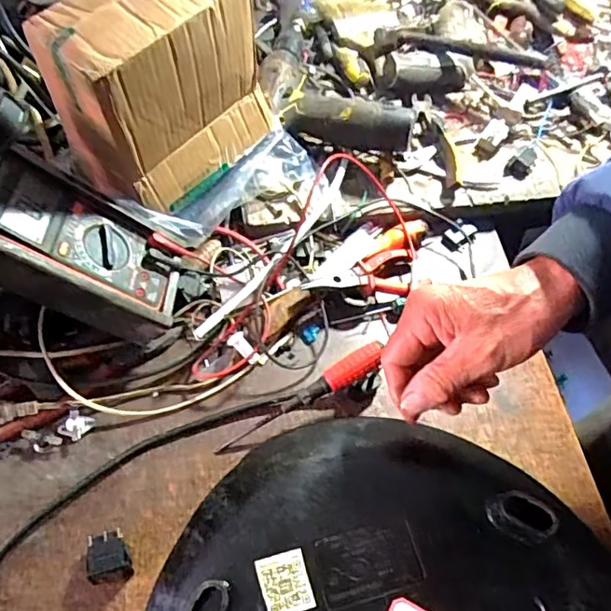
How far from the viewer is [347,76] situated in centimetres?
71.2

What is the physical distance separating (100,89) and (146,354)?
0.236 metres

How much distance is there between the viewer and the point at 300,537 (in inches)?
13.52

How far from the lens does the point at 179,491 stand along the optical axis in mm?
456

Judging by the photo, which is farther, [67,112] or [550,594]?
[67,112]

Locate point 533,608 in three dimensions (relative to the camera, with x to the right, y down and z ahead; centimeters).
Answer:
(13.7, 18.3, 33.0)

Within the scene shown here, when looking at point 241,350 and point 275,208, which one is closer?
point 241,350

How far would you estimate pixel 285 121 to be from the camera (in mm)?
597

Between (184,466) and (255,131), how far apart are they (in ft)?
1.109

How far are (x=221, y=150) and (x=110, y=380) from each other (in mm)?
245

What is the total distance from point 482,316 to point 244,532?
7.94 inches

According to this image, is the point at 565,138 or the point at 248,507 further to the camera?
the point at 565,138

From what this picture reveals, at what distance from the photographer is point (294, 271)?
57.7 centimetres

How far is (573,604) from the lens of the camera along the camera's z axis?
330 millimetres

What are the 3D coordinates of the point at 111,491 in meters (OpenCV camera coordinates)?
(-0.164, 0.157, 0.454)

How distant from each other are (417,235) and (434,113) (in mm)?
180

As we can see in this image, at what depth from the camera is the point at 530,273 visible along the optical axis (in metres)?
0.345

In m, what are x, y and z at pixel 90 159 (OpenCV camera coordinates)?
(-0.200, -0.136, 0.509)

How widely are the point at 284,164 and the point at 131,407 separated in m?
0.297

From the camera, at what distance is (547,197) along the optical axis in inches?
24.84

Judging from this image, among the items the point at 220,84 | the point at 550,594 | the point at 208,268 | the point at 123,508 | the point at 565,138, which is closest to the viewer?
the point at 550,594

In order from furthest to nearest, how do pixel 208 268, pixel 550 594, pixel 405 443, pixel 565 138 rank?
pixel 565 138, pixel 208 268, pixel 405 443, pixel 550 594

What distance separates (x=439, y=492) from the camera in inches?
14.20
